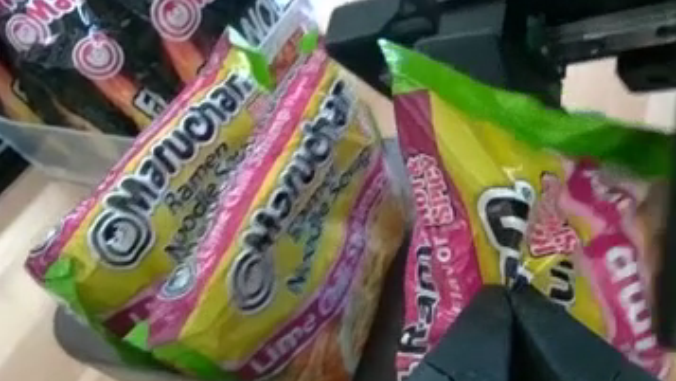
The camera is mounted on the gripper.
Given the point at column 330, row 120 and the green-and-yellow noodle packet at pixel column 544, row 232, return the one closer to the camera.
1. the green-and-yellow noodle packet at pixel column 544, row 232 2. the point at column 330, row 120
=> 1. the green-and-yellow noodle packet at pixel column 544, row 232
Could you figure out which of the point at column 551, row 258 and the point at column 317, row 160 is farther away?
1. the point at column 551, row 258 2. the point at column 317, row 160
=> 2. the point at column 317, row 160
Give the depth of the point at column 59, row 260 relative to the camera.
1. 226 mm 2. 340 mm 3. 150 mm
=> 1. 226 mm
